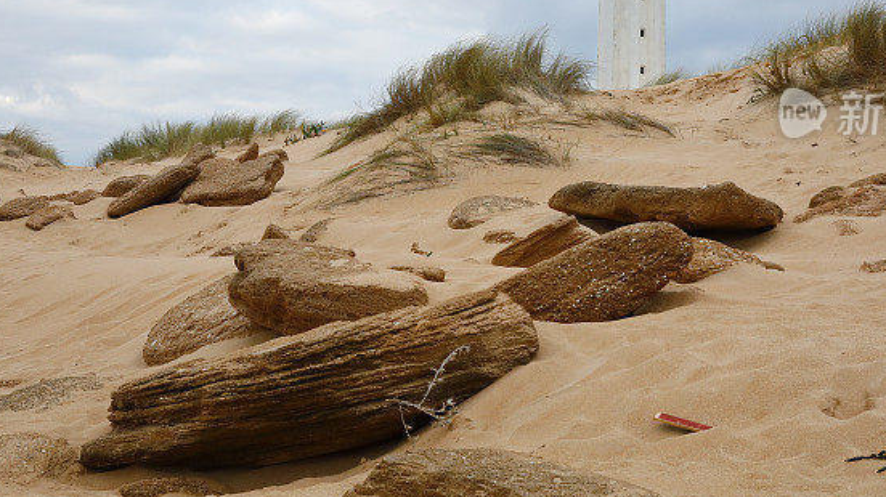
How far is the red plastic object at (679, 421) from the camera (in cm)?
368.8
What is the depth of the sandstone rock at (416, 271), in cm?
579.7
